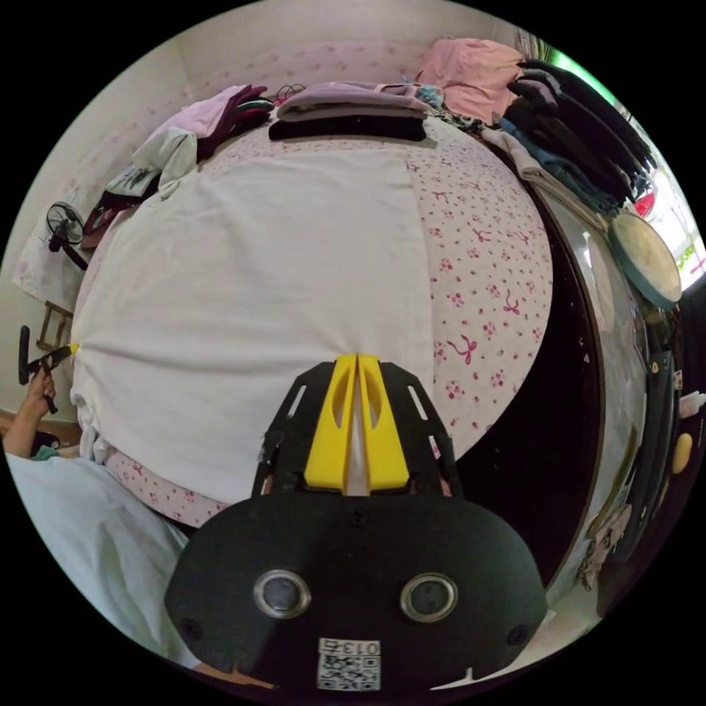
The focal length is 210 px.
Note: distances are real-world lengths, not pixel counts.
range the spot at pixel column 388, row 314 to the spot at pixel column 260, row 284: 144 mm
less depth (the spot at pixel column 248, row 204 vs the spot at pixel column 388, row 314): the spot at pixel column 388, row 314
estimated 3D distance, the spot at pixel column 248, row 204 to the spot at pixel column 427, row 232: 276 mm
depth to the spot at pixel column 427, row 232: 229 mm
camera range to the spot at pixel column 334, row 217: 235 mm
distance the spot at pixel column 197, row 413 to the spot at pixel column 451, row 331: 282 mm
